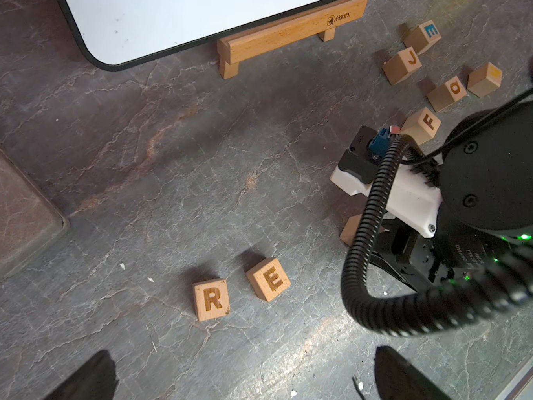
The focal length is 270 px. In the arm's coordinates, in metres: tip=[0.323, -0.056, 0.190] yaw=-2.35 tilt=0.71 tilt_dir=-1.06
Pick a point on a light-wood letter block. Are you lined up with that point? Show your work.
Light-wood letter block: at (266, 276)
Spot straight below the gripper: (205, 308)
Offset right in the picture ≈ 0.058 m
Offset up in the picture ≈ 0.027 m
Picture right, in the arm's axes = (cos(yaw), sin(yaw)) = (cos(-2.35), sin(-2.35)) = (-0.703, -0.711)
Picture up, in the arm's axes = (-sin(yaw), cos(yaw)) = (0.711, -0.703)
Move = offset right * picture right + offset up * picture up = 0.058 * (-0.703, -0.711) + 0.027 * (0.711, -0.703) = (-0.022, -0.060) m
New position = tip + move = (0.323, -0.056) + (-0.022, -0.060) = (0.301, -0.116) m
Length of the move = sqrt((-0.022)^2 + (-0.060)^2) = 0.064 m
Lined up (within 0.02 m)? 0.064 >= 0.02, so no
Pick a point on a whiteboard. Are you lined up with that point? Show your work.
Whiteboard: at (136, 19)
Spot straight below the gripper: (205, 308)
Offset right in the picture ≈ -0.068 m
Offset up in the picture ≈ 0.217 m
Picture right, in the arm's axes = (cos(yaw), sin(yaw)) = (cos(-2.35), sin(-2.35)) = (-0.703, -0.711)
Picture up, in the arm's axes = (-sin(yaw), cos(yaw)) = (0.711, -0.703)
Move = offset right * picture right + offset up * picture up = -0.068 * (-0.703, -0.711) + 0.217 * (0.711, -0.703) = (0.202, -0.104) m
New position = tip + move = (0.323, -0.056) + (0.202, -0.104) = (0.525, -0.160) m
Length of the move = sqrt(0.202^2 + (-0.104)^2) = 0.227 m
Lined up (within 0.02 m)? 0.227 >= 0.02, so no
